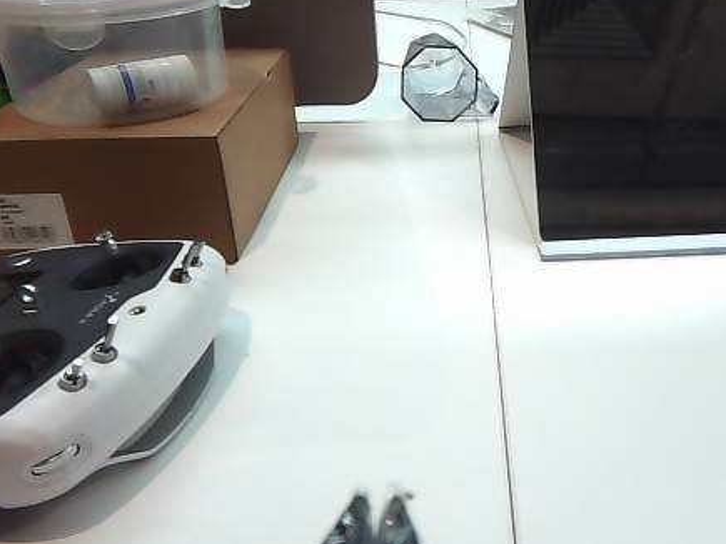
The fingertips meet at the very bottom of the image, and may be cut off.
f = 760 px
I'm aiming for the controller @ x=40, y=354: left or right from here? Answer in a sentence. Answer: Relative to my fingers, the controller @ x=40, y=354 is on my left.
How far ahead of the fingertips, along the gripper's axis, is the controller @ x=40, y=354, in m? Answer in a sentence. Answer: The axial distance from the jaws to the controller @ x=40, y=354 is 0.191 m.
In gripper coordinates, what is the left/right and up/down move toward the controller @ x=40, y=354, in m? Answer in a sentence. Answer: The sideways and vertical offset from the gripper's axis to the controller @ x=40, y=354 is 0.168 m to the left and 0.127 m down.
